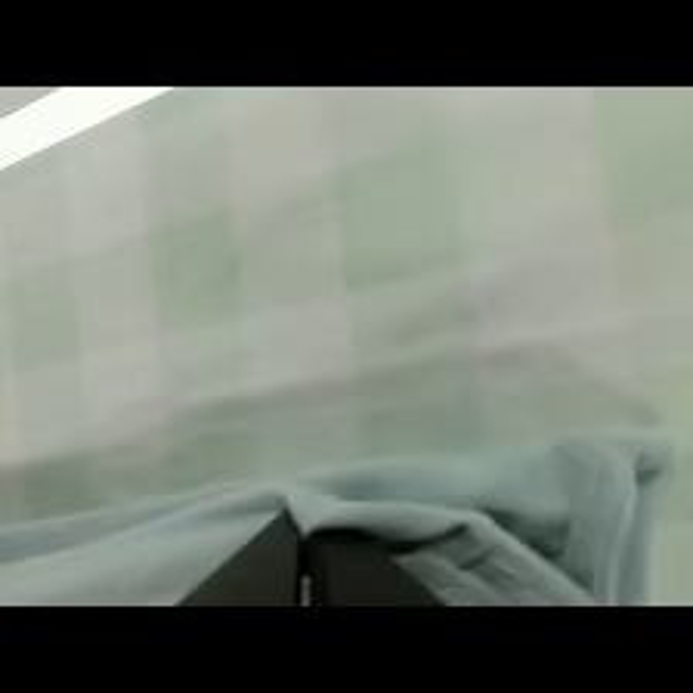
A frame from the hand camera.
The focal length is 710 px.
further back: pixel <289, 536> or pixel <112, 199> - Pixel <112, 199>
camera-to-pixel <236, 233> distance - 0.236 meters
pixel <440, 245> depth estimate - 0.209 meters
